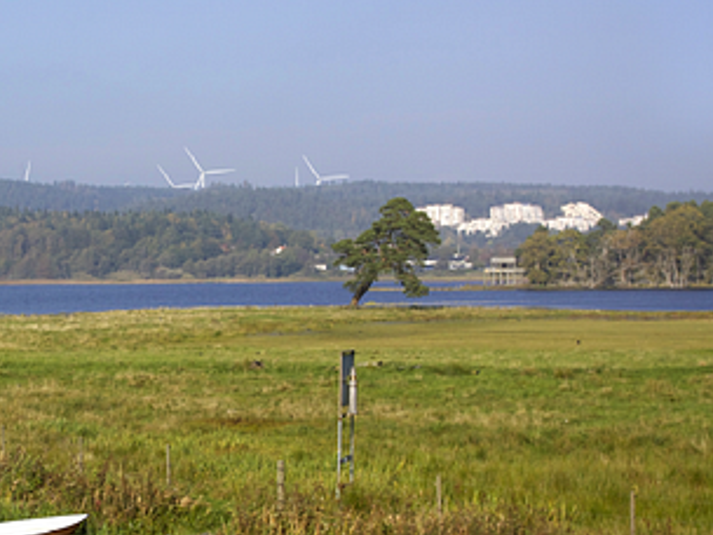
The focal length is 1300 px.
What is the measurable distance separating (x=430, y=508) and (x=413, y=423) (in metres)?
21.1

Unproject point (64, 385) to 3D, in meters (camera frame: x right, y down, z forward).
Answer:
(-15.53, 6.35, 68.00)

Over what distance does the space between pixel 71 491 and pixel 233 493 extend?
4.70 m

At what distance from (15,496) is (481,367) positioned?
46400mm

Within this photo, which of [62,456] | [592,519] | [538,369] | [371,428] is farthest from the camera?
[538,369]

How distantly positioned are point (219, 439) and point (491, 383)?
1012 inches

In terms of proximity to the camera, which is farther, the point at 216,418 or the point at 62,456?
the point at 216,418

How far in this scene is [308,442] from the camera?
4814cm

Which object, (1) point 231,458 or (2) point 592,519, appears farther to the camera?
(1) point 231,458

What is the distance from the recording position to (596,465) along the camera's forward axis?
42.6 metres

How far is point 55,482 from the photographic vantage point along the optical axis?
3634cm

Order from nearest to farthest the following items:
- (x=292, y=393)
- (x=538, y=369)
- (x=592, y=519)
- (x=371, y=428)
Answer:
(x=592, y=519) → (x=371, y=428) → (x=292, y=393) → (x=538, y=369)

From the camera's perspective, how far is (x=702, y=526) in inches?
1342

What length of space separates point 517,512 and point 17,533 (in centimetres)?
1252

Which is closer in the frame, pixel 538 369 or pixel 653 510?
pixel 653 510

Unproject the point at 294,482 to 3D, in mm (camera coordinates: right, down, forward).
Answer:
(-1853, 6354, 38550)

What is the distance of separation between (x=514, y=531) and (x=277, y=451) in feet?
58.2

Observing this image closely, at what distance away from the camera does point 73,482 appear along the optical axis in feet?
119

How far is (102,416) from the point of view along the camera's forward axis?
54.6 meters

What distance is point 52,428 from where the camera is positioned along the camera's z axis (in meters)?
50.1

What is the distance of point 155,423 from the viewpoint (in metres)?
53.4

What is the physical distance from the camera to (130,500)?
34.7m

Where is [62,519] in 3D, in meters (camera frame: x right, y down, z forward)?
(-7.23, 6.25, 31.40)
